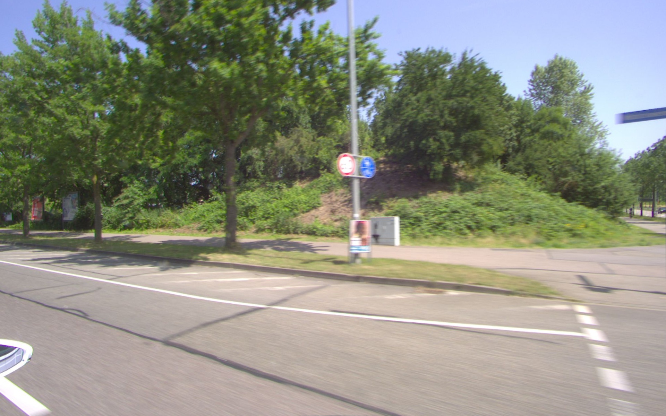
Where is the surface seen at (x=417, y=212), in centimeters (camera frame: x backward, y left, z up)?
(-1748, -429, 8)

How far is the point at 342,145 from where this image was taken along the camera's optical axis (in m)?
30.0

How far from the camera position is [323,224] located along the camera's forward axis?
18.8m

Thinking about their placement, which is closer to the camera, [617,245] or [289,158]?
[617,245]

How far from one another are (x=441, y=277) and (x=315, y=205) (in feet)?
46.7

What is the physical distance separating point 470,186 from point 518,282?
46.1 ft

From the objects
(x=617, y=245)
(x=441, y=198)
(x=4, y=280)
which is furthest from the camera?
(x=441, y=198)

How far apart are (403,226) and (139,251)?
11591mm

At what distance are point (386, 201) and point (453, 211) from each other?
155 inches

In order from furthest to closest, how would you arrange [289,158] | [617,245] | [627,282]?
[289,158] → [617,245] → [627,282]

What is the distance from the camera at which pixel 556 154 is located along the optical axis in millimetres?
30060

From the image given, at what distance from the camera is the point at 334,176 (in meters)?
23.2

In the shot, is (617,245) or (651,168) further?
(651,168)

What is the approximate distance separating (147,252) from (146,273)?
4681 millimetres

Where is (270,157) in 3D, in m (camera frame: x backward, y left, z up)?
(-24.55, 4.53, 3.93)

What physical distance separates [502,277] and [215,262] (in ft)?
26.4

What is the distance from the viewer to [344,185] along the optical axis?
22.4 metres

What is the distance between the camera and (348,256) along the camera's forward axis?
37.3 feet

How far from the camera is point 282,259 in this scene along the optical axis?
10.5m

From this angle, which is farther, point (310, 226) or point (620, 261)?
point (310, 226)

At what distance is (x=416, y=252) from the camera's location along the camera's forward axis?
11846 millimetres

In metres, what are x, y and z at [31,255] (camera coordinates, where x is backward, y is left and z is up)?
(-13.67, 12.10, -1.58)

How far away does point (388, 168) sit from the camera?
76.9 feet
